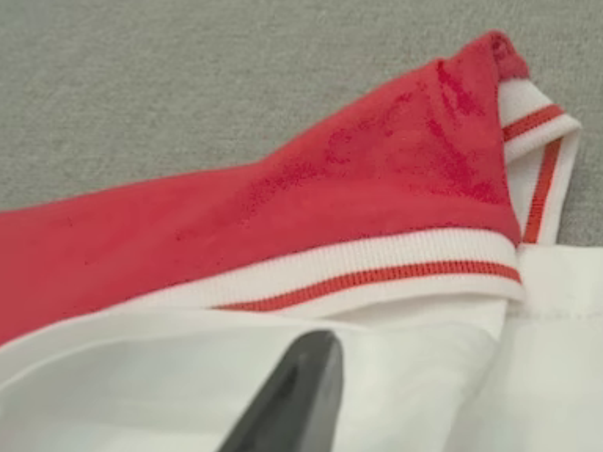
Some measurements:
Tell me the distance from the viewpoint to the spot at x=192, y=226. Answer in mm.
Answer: 186 mm, roughly.
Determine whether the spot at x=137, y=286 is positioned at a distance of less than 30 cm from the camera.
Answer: yes
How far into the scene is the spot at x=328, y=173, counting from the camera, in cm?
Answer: The spot at x=328, y=173 sits about 17.9 cm away.
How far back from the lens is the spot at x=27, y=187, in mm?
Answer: Close to 264 mm.
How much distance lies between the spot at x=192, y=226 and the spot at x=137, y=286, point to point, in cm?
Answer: Roughly 1.8 cm.
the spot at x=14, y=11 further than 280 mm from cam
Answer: yes
